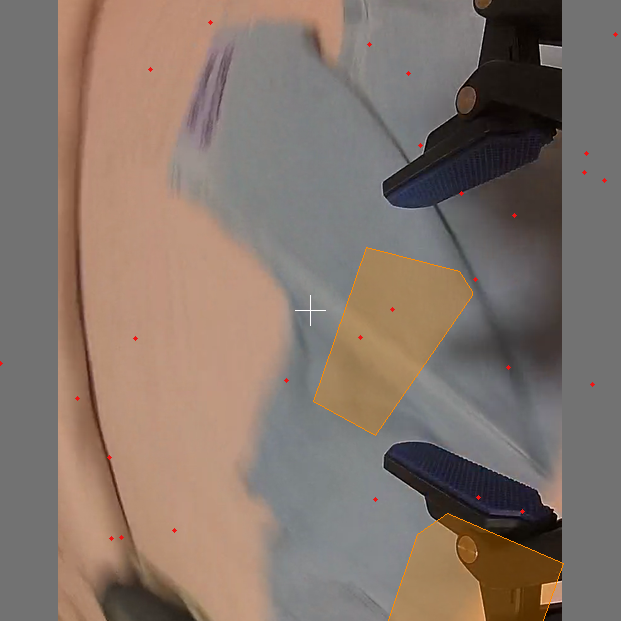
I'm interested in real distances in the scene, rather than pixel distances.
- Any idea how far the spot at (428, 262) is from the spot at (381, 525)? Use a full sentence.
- Taking depth into account, the spot at (428, 262) and the spot at (381, 525) are 18.1 centimeters apart.
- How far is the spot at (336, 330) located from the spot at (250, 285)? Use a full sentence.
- A straight line from the spot at (336, 330) to the spot at (250, 285) would be 7.7 centimeters long.
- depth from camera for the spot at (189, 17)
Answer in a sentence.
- The camera's distance to the spot at (189, 17) comes out to 26.7 centimeters.
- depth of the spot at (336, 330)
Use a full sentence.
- Seen from the camera, the spot at (336, 330) lies at a depth of 24.0 centimeters.
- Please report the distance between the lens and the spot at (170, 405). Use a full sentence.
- From the viewpoint of this photo, the spot at (170, 405) is 37.6 centimeters away.
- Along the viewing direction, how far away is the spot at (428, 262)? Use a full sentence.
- From the viewpoint of this photo, the spot at (428, 262) is 20.0 centimeters away.
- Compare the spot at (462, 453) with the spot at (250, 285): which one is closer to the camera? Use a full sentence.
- Of the spot at (462, 453) and the spot at (250, 285), nearest the camera position is the spot at (462, 453).
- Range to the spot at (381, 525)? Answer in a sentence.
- The camera's distance to the spot at (381, 525) comes out to 24.2 centimeters.
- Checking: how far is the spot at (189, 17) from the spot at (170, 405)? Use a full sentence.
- The estimated distance from the spot at (170, 405) to the spot at (189, 17) is 38.2 centimeters.
